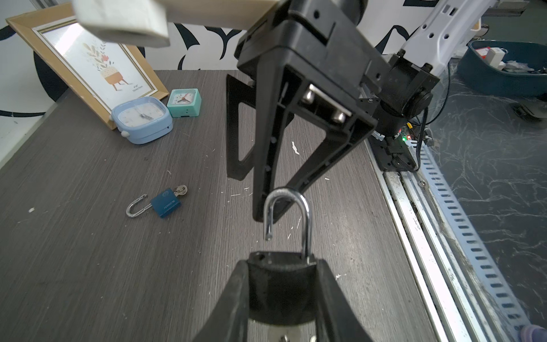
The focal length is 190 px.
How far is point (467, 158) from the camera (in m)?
0.392
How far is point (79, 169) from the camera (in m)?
0.359
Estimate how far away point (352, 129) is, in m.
0.112
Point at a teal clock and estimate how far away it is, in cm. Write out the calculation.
Pixel: (185, 99)
Edges: (183, 89), (184, 116)
Apparent size = sqrt((184 - 183)**2 + (116 - 89)**2) = 27 px
Actual size ~ 6.6 cm
Distance = focal length * actual size / apparent size = 190 * 6.6 / 27 = 46.4 cm
